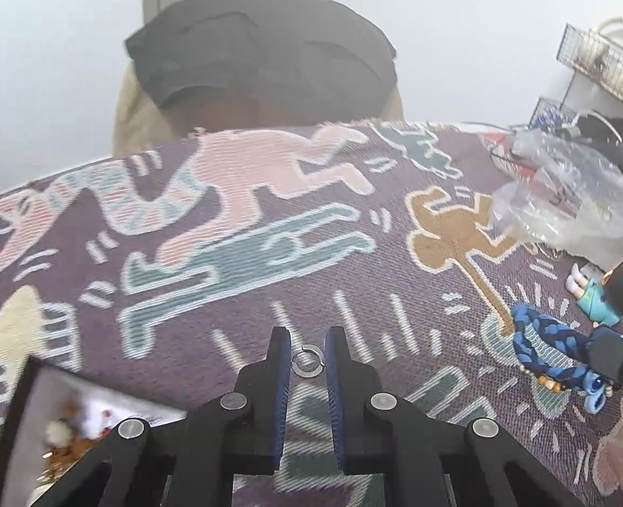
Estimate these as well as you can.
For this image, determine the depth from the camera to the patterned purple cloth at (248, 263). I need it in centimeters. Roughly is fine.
27
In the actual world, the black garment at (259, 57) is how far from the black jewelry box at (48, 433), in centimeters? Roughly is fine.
56
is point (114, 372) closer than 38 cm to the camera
yes
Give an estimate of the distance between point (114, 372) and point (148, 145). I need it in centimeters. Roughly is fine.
38
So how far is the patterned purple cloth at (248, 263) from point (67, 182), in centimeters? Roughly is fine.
23
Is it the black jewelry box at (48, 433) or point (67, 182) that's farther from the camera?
point (67, 182)
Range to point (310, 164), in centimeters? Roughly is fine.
37
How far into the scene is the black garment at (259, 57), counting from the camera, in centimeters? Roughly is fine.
48
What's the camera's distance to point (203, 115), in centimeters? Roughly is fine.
48
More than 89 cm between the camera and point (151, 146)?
no
